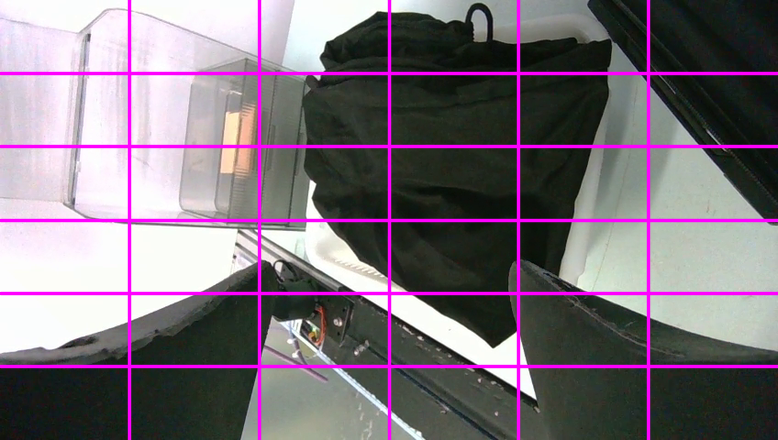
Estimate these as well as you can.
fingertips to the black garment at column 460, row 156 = 20 centimetres
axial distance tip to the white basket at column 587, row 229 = 10 centimetres
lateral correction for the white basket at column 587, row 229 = Right
